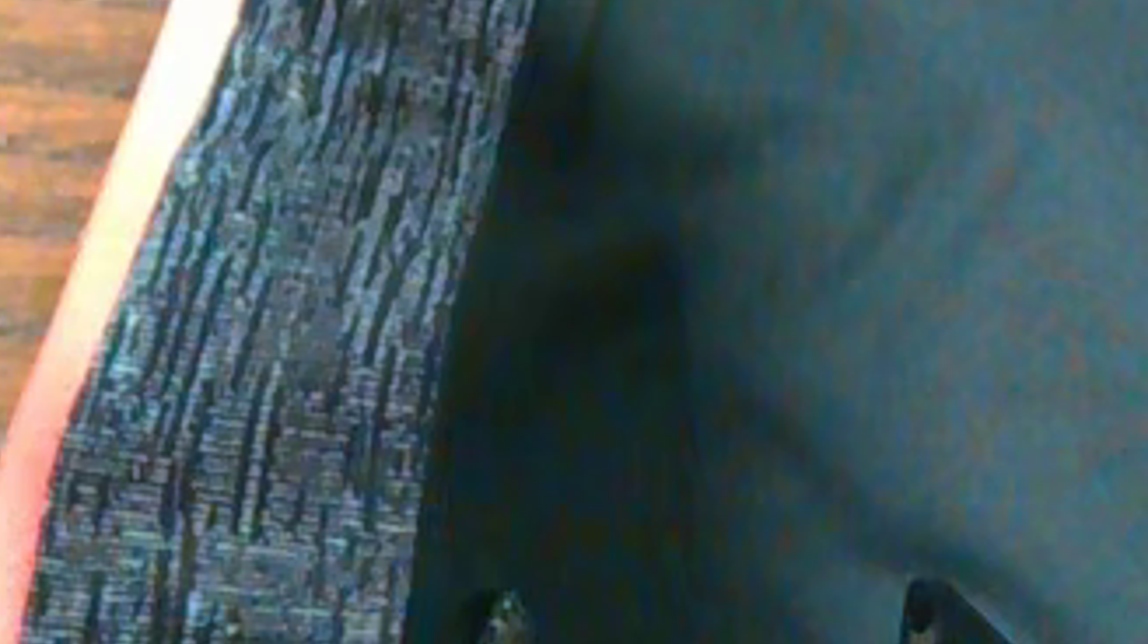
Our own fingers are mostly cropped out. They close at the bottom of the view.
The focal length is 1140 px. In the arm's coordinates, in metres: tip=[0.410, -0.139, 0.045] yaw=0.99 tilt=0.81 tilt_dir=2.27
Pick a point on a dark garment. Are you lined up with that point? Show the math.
Dark garment: pixel (1135, 250)
Going straight down, the gripper lands at: (563, 630)
Error right in the picture ~ 0.090 m
Error up in the picture ~ 0.058 m
Picture right, in the arm's axes = (cos(yaw), sin(yaw)) = (cos(0.99), sin(0.99)) = (0.549, 0.836)
Picture up, in the arm's axes = (-sin(yaw), cos(yaw)) = (-0.836, 0.549)
Move = error right * picture right + error up * picture up = 0.090 * (0.549, 0.836) + 0.058 * (-0.836, 0.549) = (0.001, 0.107) m
Goal = tip + move = (0.410, -0.139) + (0.001, 0.107) = (0.411, -0.032) m
Length of the move = sqrt(0.001**2 + 0.107**2) = 0.107 m
Lined up (within 0.02 m)? 0.107 >= 0.02, so no
